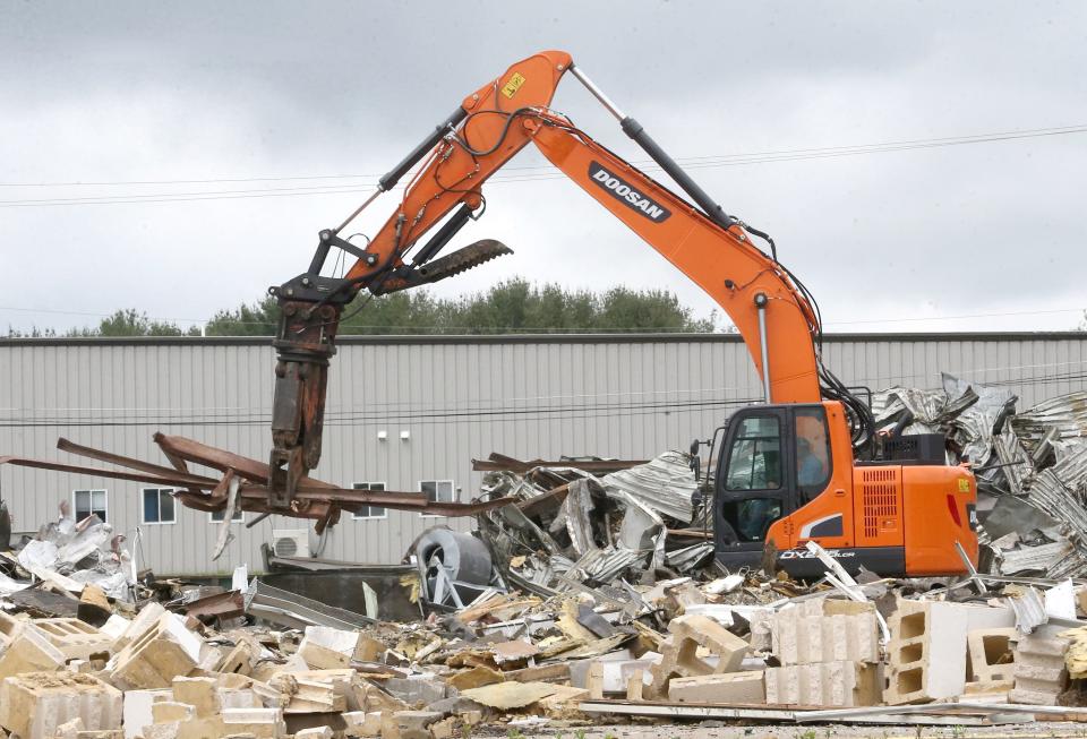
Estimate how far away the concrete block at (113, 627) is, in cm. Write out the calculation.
Edge pixels: (129, 618), (110, 640)
Physical size ~ 22.4 cm
Size in pixels = sqrt((129 - 110)**2 + (640 - 618)**2) = 29 px
Focal length ~ 2610 px
Depth = focal length * physical size / size in pixels = 2610 * 22.4 / 29 = 2016.0 cm
